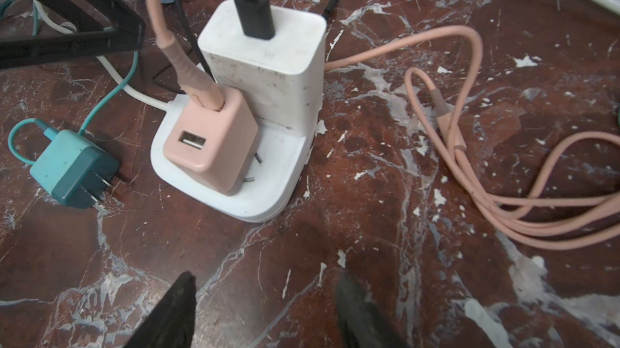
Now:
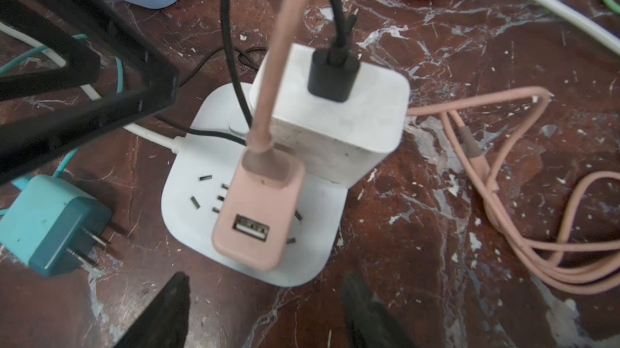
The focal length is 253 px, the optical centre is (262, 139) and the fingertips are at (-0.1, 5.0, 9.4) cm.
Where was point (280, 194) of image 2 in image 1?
[217, 115]
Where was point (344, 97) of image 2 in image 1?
[270, 35]
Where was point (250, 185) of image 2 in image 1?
[194, 108]
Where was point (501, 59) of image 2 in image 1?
[486, 28]
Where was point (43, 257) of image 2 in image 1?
[62, 189]
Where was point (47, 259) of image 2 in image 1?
[65, 191]
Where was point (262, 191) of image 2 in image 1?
[203, 113]
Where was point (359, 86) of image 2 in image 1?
[285, 27]
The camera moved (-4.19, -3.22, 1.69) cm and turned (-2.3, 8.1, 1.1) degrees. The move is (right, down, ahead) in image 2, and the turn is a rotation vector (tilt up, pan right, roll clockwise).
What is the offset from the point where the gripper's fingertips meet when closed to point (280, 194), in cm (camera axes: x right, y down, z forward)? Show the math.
In image 1: (217, 115)
Lens distortion: small
With the camera's turn undone = (217, 115) rotated by (2.3, -8.1, -1.1) degrees = (178, 105)
Shift in x = 178 − 280 = -102 px
Pixels from centre = 178 − 262 = -84 px
Depth = (focal length × move right − pixels from centre × move ahead) ÷ shift = (253 × (-4.19) − (-84) × 1.69) ÷ (-102) = (-1060.07 − (-141.96)) ÷ (-102) = -918.11 ÷ (-102) = 9.0 cm
Right of the camera ≈ 0.6 cm
Down from the camera ≈ 1.8 cm
From the fingertips = (right, down, depth) − fingertips = (0.6, 1.8, 9.0) − (-0.1, 5.0, 9.4) = (0.7, -3.2, -0.4) cm
Between the fingers? no
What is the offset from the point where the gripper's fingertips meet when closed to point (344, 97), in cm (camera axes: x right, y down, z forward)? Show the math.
In image 1: (270, 35)
Lens distortion: small
With the camera's turn undone = (270, 35) rotated by (2.3, -8.1, -1.1) degrees = (232, 22)
Shift in x = 232 − 344 = -112 px
Pixels from centre = 232 − 262 = -30 px
Depth = (focal length × move right − pixels from centre × move ahead) ÷ shift = (253 × (-4.19) − (-30) × 1.69) ÷ (-112) = (-1060.07 − (-50.7)) ÷ (-112) = -1009.37 ÷ (-112) = 9.0 cm
Right of the camera = (x − centre x) × depth ÷ focal length = (344 − 262) × 9.0 ÷ 253 = 2.9 cm
Down from the camera = (y − centre y) × depth ÷ focal length = (97 − 139) × 9.0 ÷ 253 = -1.5 cm
From the fingertips = (right, down, depth) − fingertips = (2.9, -1.5, 9.0) − (-0.1, 5.0, 9.4) = (3.0, -6.5, -0.4) cm
Between the fingers? no
